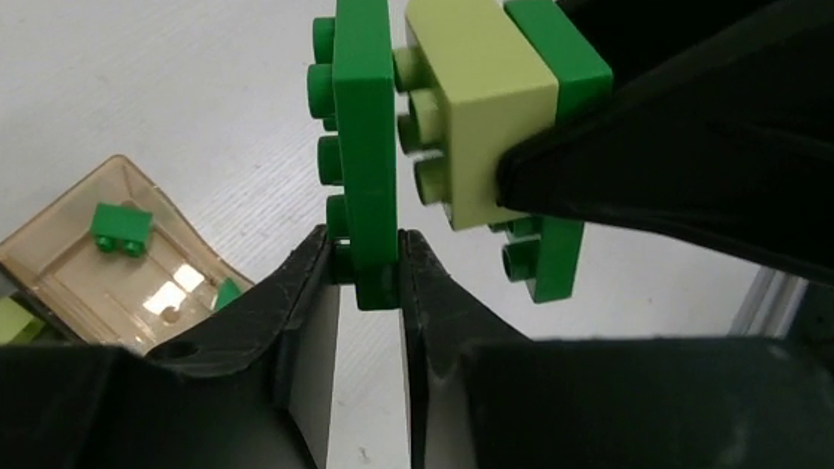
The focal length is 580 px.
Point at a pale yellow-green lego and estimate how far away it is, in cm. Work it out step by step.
Position in the image: (483, 93)
Edges: (410, 103), (557, 96)
Size in pixels = √((557 - 410)² + (103 - 96)²) = 147 px
Real size ≈ 2.5 cm
Depth = focal length × real size / size in pixels = 580 × 2.5 / 147 = 9.9 cm
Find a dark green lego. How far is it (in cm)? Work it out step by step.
Position in the image: (119, 227)
Edges: (90, 225), (149, 234)
Size in pixels = √((149 - 90)² + (234 - 225)²) = 60 px
Real size ≈ 3.3 cm
Depth = focal length × real size / size in pixels = 580 × 3.3 / 60 = 31.9 cm
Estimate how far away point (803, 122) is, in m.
0.091
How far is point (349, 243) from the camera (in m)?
0.127
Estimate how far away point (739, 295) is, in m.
0.511
